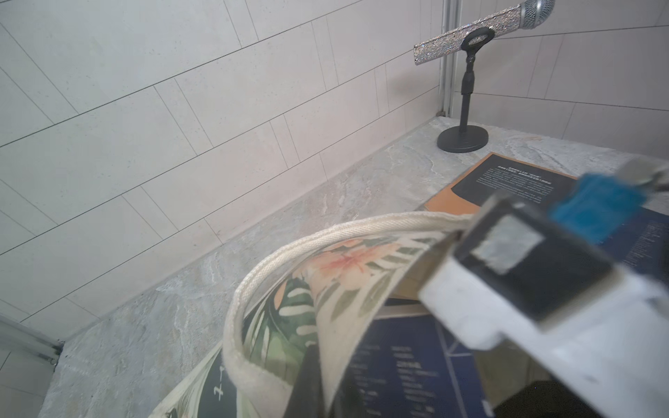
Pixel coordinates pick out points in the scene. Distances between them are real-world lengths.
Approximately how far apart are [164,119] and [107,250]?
283mm

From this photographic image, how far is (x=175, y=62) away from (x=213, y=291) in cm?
40.0

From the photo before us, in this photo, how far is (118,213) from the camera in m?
0.460

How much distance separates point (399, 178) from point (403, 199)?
2.92 inches

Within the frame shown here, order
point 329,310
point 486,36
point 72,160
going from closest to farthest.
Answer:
point 329,310, point 72,160, point 486,36

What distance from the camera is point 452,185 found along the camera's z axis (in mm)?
431

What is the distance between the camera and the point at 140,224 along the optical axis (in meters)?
0.487

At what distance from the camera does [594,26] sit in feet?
1.442

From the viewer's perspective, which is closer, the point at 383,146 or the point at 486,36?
the point at 486,36

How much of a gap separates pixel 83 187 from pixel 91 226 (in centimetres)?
7.6

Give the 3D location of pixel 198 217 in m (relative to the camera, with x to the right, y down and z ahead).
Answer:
(-0.296, -0.001, 0.538)

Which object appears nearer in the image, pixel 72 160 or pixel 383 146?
pixel 72 160

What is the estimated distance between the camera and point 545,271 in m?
0.061

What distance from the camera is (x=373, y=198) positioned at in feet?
1.753

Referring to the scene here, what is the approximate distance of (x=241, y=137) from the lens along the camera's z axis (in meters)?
0.508

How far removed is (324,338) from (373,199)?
467mm

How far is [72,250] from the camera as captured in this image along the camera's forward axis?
0.449 m

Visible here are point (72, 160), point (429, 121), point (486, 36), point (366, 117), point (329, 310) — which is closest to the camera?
point (329, 310)

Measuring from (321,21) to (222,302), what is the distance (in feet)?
1.861

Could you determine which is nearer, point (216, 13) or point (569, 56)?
point (216, 13)

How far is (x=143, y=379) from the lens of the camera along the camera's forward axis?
0.377 m

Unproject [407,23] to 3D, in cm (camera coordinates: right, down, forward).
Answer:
(20.3, -45.2, 57.6)

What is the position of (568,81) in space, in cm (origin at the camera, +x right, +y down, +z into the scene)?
(52.7, -27.8, 50.3)
